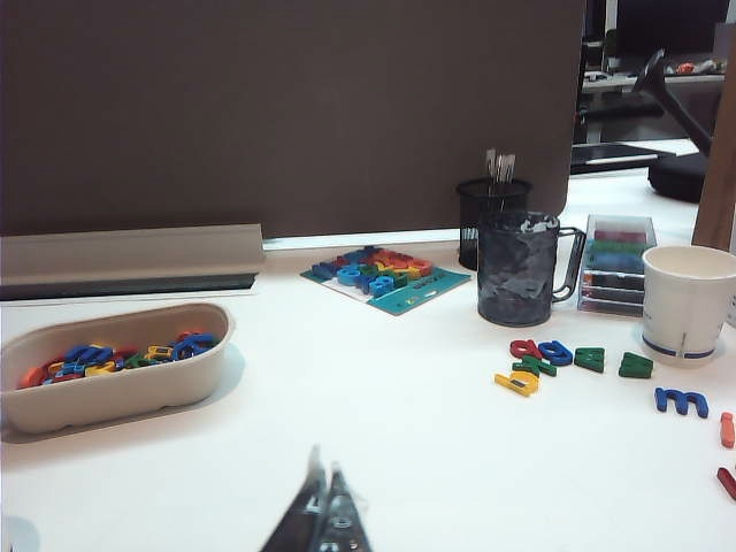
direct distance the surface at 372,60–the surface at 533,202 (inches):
11.3
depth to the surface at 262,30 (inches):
24.7
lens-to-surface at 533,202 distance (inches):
28.4
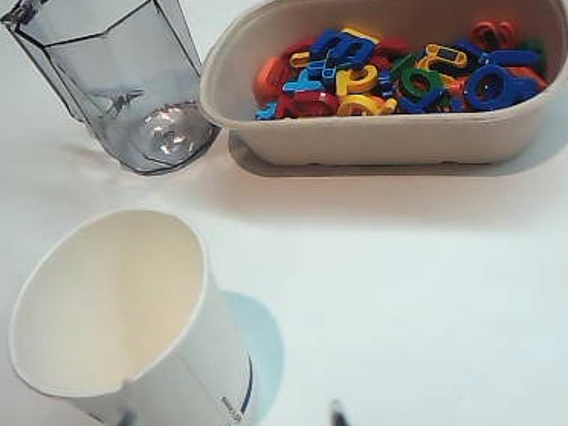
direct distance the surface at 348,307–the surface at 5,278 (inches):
7.6
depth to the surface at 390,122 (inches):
12.0
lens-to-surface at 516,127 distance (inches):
11.9
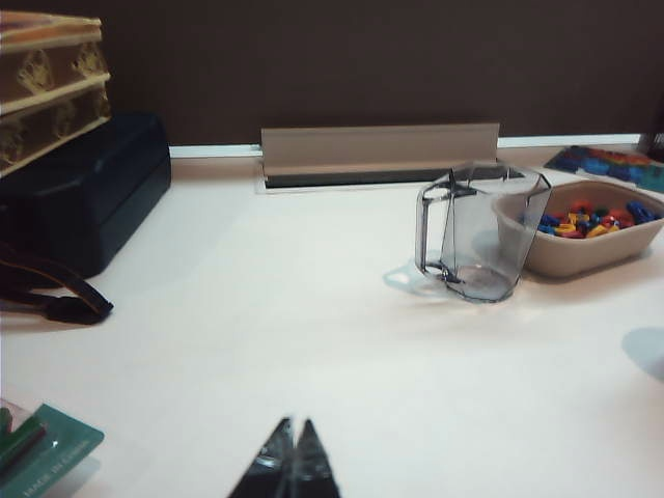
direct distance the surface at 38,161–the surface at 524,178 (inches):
16.7
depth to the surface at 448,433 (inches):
11.2
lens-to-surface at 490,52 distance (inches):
27.8
